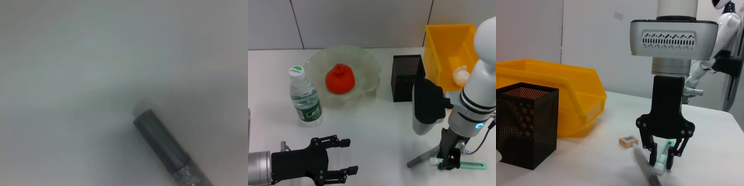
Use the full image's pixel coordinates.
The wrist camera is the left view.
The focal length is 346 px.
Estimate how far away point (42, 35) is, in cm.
19.5
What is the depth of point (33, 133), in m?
0.190
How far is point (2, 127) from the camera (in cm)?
19.2
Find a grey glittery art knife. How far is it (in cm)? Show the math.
Pixel: (183, 169)
Opposite edges: (174, 180), (196, 164)
Span in the image = sqrt((196 - 174)^2 + (180 - 164)^2) = 27 px
True span ≈ 1.4 cm
Depth = focal length * true span / span in the image = 346 * 1.4 / 27 = 17.9 cm
